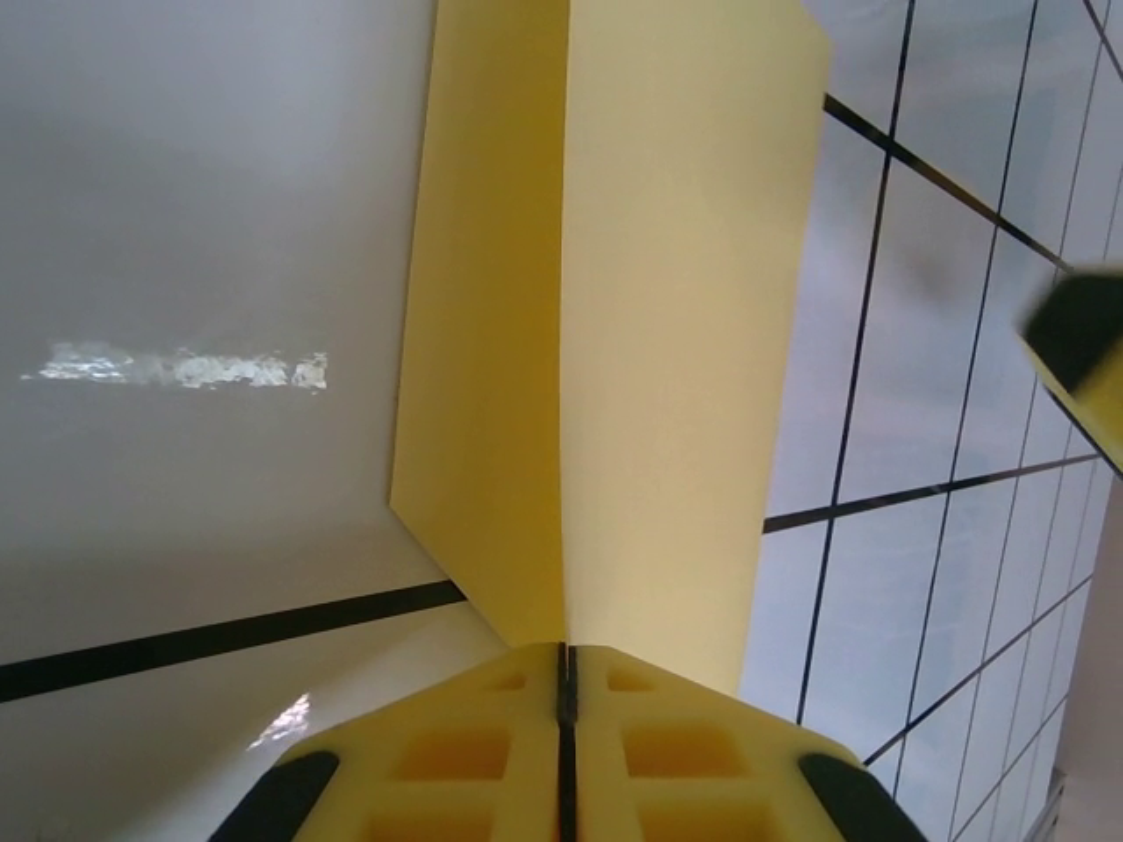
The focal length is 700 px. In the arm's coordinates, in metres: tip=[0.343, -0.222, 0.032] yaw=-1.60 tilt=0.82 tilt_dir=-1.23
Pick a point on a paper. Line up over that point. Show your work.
Paper: pixel (615, 316)
Spot straight below the gripper: (466, 621)
Offset right in the image ≈ 0.032 m
Offset up in the image ≈ 0.047 m
Image right, in the arm's axes = (cos(yaw), sin(yaw)) = (cos(-1.60), sin(-1.60)) = (-0.029, -1.000)
Image up, in the arm's axes = (-sin(yaw), cos(yaw)) = (1.000, -0.029)
Move = offset right × image right + offset up × image up = 0.032 × (-0.029, -1.000) + 0.047 × (1.000, -0.029) = (0.046, -0.033) m
New position = tip + move = (0.343, -0.222) + (0.046, -0.033) = (0.389, -0.255) m
Length of the move = √(0.046² + (-0.033)²) = 0.057 m
Lined up before moving (within 0.02 m)? 0.057 ≥ 0.02, so no
